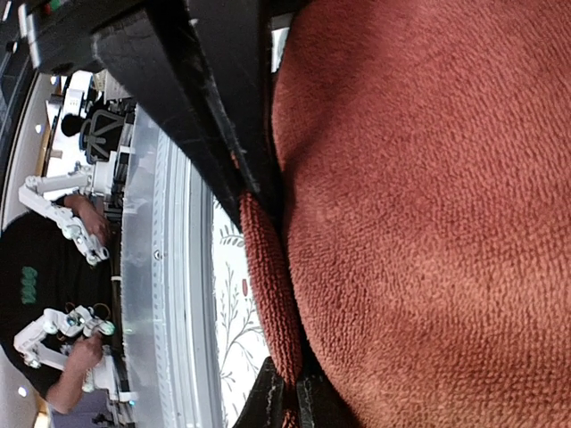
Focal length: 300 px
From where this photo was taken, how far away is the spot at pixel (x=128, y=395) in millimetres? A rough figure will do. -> 557
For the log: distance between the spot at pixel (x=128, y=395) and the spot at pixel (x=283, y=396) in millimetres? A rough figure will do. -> 717
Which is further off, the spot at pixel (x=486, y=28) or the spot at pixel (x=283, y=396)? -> spot at pixel (x=283, y=396)
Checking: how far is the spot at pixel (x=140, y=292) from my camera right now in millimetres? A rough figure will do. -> 373
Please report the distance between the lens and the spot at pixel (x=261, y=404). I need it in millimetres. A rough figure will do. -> 65
